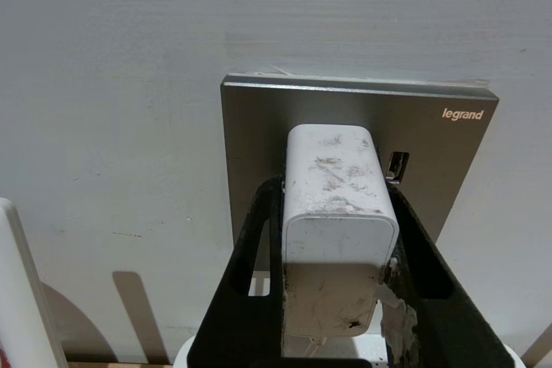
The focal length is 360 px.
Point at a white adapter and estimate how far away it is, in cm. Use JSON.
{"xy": [339, 228], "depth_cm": 9.2}
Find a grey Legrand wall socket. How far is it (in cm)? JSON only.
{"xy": [425, 120], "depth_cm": 11.3}
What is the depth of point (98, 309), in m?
0.198
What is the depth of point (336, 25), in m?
0.104
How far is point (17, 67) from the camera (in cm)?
11.2
